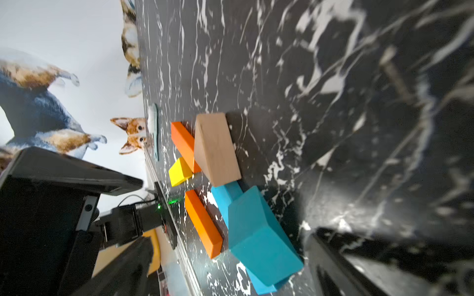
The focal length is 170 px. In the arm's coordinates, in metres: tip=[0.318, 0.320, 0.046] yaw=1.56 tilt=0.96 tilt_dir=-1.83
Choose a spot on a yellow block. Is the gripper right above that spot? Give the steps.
Yellow block: pixel (179, 171)
Spot straight below the gripper: (242, 238)
Error right in the picture ~ -0.175 m
Error up in the picture ~ -0.021 m (measured parallel to the ground, though from here the point appears above the landing spot)
Picture right, in the arm's axes = (cos(yaw), sin(yaw)) = (cos(1.56), sin(1.56)) = (0.011, 1.000)
Picture up, in the arm's axes = (-sin(yaw), cos(yaw)) = (-1.000, 0.011)
Move = error right * picture right + error up * picture up = -0.175 * (0.011, 1.000) + (-0.021) * (-1.000, 0.011) = (0.019, -0.175) m
New position = tip + move = (0.318, 0.320) + (0.019, -0.175) = (0.337, 0.145) m
Length of the move = sqrt(0.019**2 + (-0.175)**2) = 0.176 m
Lined up (within 0.02 m)? 0.176 >= 0.02, so no
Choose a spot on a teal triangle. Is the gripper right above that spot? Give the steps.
Teal triangle: pixel (261, 230)
Spot straight below the gripper: (242, 238)
Error right in the picture ~ 0.009 m
Error up in the picture ~ 0.008 m
Picture right, in the arm's axes = (cos(yaw), sin(yaw)) = (cos(1.56), sin(1.56)) = (0.011, 1.000)
Picture up, in the arm's axes = (-sin(yaw), cos(yaw)) = (-1.000, 0.011)
Move = error right * picture right + error up * picture up = 0.009 * (0.011, 1.000) + 0.008 * (-1.000, 0.011) = (-0.008, 0.009) m
New position = tip + move = (0.318, 0.320) + (-0.008, 0.009) = (0.310, 0.329) m
Length of the move = sqrt((-0.008)**2 + 0.009**2) = 0.012 m
Lined up (within 0.02 m)? 0.012 < 0.02, so yes
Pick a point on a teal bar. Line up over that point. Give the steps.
Teal bar: pixel (223, 199)
Spot straight below the gripper: (242, 238)
Error right in the picture ~ -0.047 m
Error up in the picture ~ -0.004 m
Picture right, in the arm's axes = (cos(yaw), sin(yaw)) = (cos(1.56), sin(1.56)) = (0.011, 1.000)
Picture up, in the arm's axes = (-sin(yaw), cos(yaw)) = (-1.000, 0.011)
Move = error right * picture right + error up * picture up = -0.047 * (0.011, 1.000) + (-0.004) * (-1.000, 0.011) = (0.003, -0.047) m
New position = tip + move = (0.318, 0.320) + (0.003, -0.047) = (0.321, 0.273) m
Length of the move = sqrt(0.003**2 + (-0.047)**2) = 0.047 m
Lined up before moving (within 0.02 m)? 0.047 >= 0.02, so no
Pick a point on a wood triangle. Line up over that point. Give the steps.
Wood triangle: pixel (218, 151)
Spot straight below the gripper: (242, 238)
Error right in the picture ~ -0.050 m
Error up in the picture ~ 0.037 m
Picture right, in the arm's axes = (cos(yaw), sin(yaw)) = (cos(1.56), sin(1.56)) = (0.011, 1.000)
Picture up, in the arm's axes = (-sin(yaw), cos(yaw)) = (-1.000, 0.011)
Move = error right * picture right + error up * picture up = -0.050 * (0.011, 1.000) + 0.037 * (-1.000, 0.011) = (-0.038, -0.050) m
New position = tip + move = (0.318, 0.320) + (-0.038, -0.050) = (0.280, 0.270) m
Length of the move = sqrt((-0.038)**2 + (-0.050)**2) = 0.063 m
Lined up before moving (within 0.02 m)? 0.063 >= 0.02, so no
